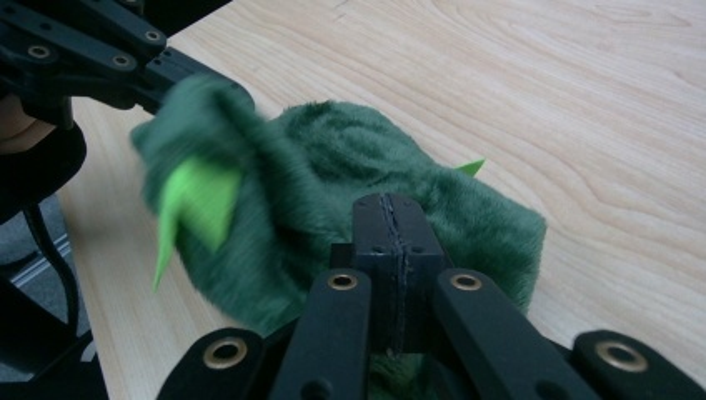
[request] Where along the depth axis is the plush at (x=333, y=167), counting from the camera?
[reply] Approximately 16.3cm
[request] What's the distance from my viewpoint to the point at (x=253, y=55)?
[reply] Approximately 35.3cm
[request] So how far is the point at (x=253, y=55) from the plush at (x=333, y=167)?
[reply] Approximately 24.5cm
[request] Less than 13cm between the lens and the point at (x=129, y=174)? Write 1 for yes and 0 for no.
[reply] 0
